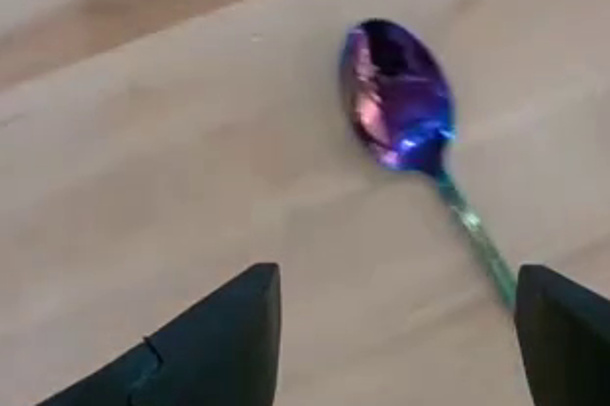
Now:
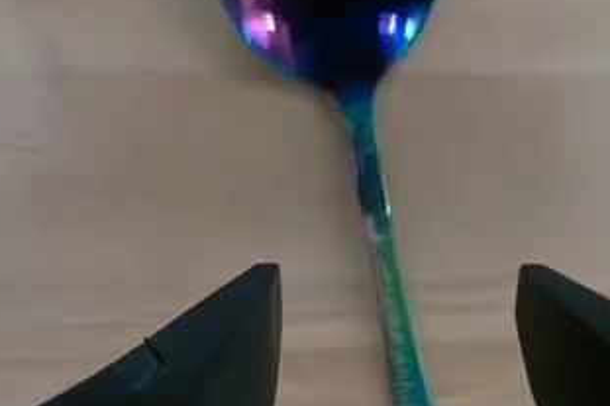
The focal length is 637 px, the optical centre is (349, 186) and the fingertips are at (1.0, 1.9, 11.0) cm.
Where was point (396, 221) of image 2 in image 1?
[479, 222]
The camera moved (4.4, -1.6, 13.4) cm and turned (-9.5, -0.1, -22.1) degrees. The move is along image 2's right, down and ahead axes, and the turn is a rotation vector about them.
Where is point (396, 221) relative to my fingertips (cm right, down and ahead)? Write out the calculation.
In image 1: (479, 222)
Lens distortion: small
Corrected for the turn = (479, 222) rotated by (9.5, 0.1, 22.1) degrees = (477, 165)
Shift in x = 477 - 396 = 81 px
Pixels from centre = 477 - 349 = 128 px
Depth = (focal length × move right - pixels from centre × move ahead) / shift = (637 × 4.4 - 128 × 13.4) / 81 = (2802.8 - 1715.2) / 81 = 1087.6 / 81 = 13.4 cm
Right of the camera = (x - centre x) × depth / focal length = (396 - 349) × 13.4 / 637 = 1.0 cm
Down from the camera = (y - centre y) × depth / focal length = (221 - 186) × 13.4 / 637 = 0.7 cm
From the fingertips = (right, down, depth) - fingertips = (1.0, 0.7, 13.4) - (1.0, 1.9, 11.0) = (0.0, -1.2, 2.4) cm
Between the fingers? no
